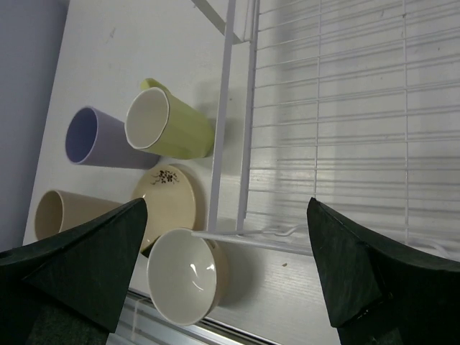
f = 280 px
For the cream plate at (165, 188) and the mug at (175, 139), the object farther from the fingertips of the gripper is the cream plate.
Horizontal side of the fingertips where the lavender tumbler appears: left
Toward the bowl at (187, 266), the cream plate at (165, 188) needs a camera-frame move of 4.6 cm to the right, 11.2 cm down and 5.4 cm back.
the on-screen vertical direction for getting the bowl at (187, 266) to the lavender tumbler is up
